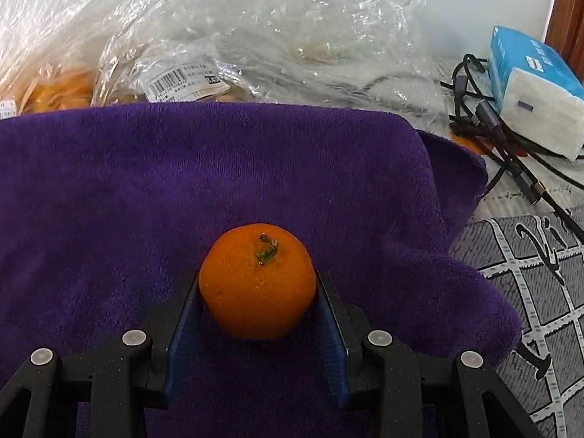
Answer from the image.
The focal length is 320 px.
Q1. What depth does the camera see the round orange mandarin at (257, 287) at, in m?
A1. Approx. 0.096 meters

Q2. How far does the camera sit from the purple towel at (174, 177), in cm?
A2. Approx. 17.2 centimeters

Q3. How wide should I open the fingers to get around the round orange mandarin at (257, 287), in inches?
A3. Approx. 1.5 inches

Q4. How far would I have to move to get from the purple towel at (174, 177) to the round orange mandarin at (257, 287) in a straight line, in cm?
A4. Approx. 9.7 centimeters

